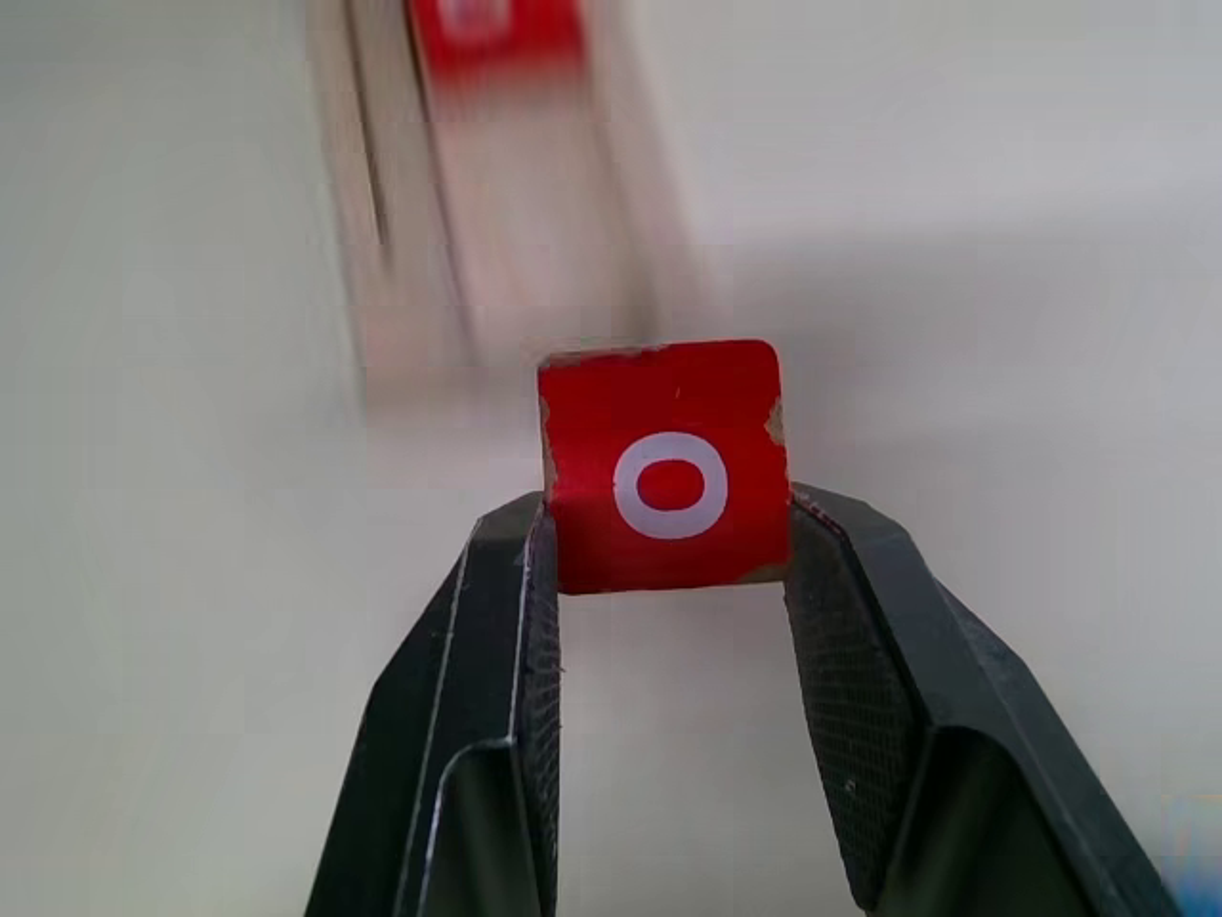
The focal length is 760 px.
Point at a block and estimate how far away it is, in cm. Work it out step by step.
Position in the image: (663, 469)
Endpoints: (546, 478), (785, 456)
Apparent size = √((785 - 546)² + (478 - 456)²) = 240 px
True size ≈ 3.0 cm
Depth = focal length × true size / apparent size = 760 × 3.0 / 240 = 9.5 cm
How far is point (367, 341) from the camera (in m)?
0.130
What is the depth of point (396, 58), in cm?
14.0
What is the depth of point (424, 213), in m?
0.136
